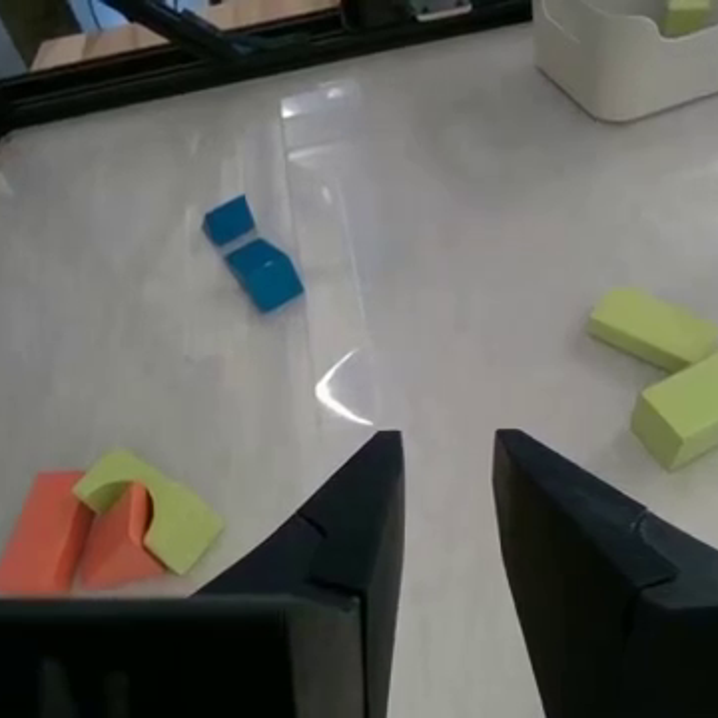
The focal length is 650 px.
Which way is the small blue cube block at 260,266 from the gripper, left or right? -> left
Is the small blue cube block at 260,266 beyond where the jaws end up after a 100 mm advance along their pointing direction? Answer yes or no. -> Yes.
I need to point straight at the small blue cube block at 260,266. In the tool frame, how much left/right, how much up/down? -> Left 97 mm and down 35 mm.
